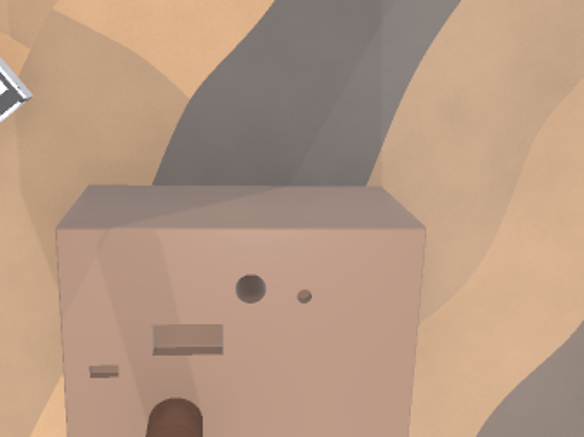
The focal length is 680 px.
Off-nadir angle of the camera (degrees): 17 deg
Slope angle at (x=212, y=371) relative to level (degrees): 0 deg
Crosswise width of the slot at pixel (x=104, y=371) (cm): 0.4 centimetres
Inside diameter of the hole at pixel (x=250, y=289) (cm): 1.0 centimetres
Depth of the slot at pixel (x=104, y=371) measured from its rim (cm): 0.3 centimetres
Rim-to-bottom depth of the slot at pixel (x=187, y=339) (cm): 0.6 centimetres
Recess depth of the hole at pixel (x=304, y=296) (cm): 0.4 centimetres
